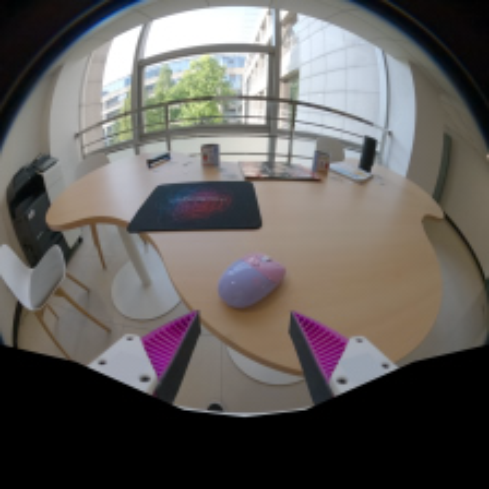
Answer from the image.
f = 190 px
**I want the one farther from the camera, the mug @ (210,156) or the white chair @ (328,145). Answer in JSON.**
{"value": "white chair"}

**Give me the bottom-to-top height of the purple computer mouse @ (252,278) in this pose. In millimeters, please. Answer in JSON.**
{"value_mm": 37}

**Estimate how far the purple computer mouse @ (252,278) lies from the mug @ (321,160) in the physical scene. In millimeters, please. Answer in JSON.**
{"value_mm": 628}

